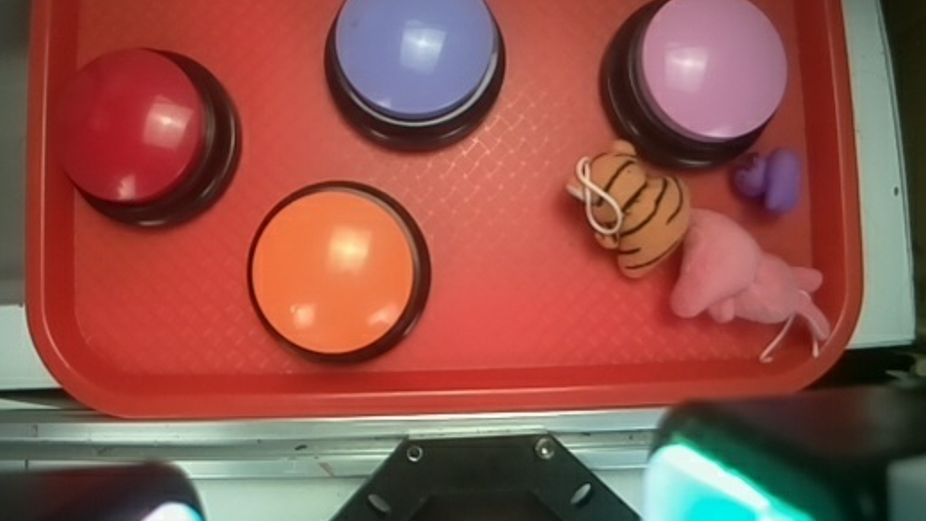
Prompt: Told to pick the object farther left in the photo, which should the robot choose: the orange button @ (335, 272) or the red button @ (144, 134)?
Response: the red button

Prompt: In a Cartesian frame with y pointing up over the image, would subtracting the y of the red button @ (144, 134) from the y of the orange button @ (335, 272) give a positive or negative number?
Response: negative

Prompt: Looking from the camera, should the label 'the red button @ (144, 134) is on the right of the orange button @ (335, 272)' be rejected?
Response: yes

Prompt: Right or left: which direction should I push the red tray @ (91, 367) to widen its gap from the photo's centre line?
Response: left

Prompt: If the red tray @ (91, 367) slid sideways at a constant speed, which way, right or left, would get it out of the photo sooner?
Response: left

